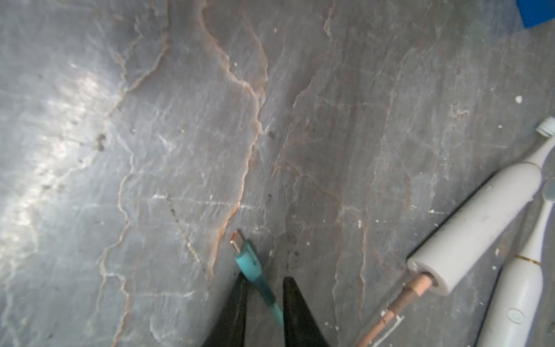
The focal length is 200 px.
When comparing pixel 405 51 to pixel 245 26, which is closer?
pixel 245 26

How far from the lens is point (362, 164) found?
113mm

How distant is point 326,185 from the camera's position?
10.5 cm

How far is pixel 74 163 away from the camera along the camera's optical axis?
2.46 inches

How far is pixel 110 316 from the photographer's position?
0.071 m

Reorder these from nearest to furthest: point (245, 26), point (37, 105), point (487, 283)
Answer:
point (37, 105) < point (245, 26) < point (487, 283)

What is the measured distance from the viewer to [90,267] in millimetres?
67

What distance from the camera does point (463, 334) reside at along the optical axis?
178mm

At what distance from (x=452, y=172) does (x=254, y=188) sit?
0.150m

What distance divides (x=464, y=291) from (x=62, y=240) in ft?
0.867

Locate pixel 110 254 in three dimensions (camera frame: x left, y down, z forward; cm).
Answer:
(6.2, 2.8, 6.9)

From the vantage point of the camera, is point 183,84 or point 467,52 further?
point 467,52

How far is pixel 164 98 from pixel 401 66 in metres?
0.127

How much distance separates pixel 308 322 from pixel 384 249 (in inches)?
3.29

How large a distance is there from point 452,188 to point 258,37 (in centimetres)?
16.5

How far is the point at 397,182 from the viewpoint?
0.126 m

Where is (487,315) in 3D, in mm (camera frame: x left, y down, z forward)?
(-191, 120, 188)

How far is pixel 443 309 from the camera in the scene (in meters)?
0.162

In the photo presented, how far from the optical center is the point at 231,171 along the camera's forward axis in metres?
0.084

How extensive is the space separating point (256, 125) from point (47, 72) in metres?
0.070

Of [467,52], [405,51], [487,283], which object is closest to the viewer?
[405,51]

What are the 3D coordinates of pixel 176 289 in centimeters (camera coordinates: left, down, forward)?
(4.2, 4.6, 8.0)
